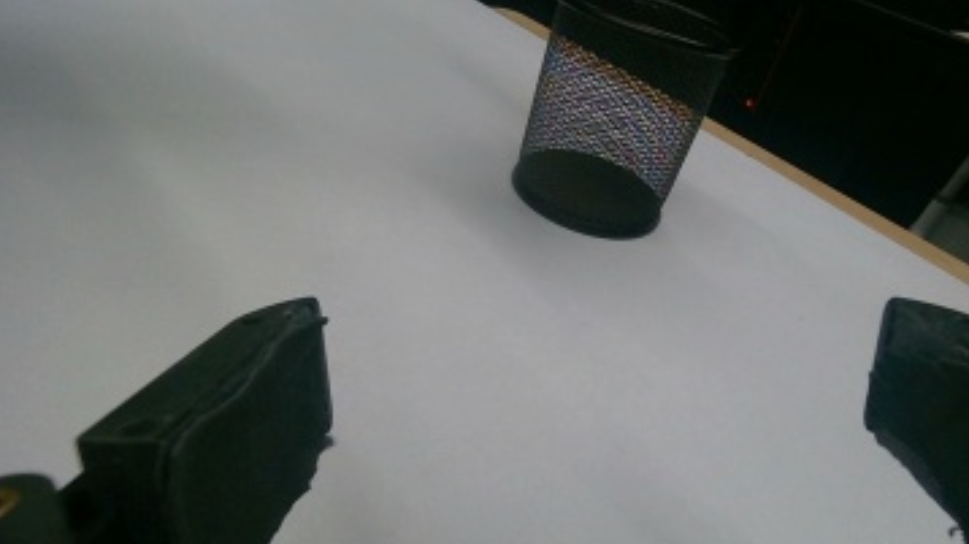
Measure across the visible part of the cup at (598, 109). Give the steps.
Real size: about 8.0 cm
Endpoints: (534, 94), (698, 133)
Size in the image = sqrt((698 - 534)^2 + (133 - 94)^2) = 169 px
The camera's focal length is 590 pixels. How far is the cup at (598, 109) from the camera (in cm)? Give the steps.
Depth = focal length * real size / size in the image = 590 * 8.0 / 169 = 27.9 cm
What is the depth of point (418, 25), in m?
0.489
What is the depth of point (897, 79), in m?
1.459
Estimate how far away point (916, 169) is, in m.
1.450
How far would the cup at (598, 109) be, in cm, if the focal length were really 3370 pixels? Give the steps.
Depth = focal length * real size / size in the image = 3370 * 8.0 / 169 = 159.5 cm
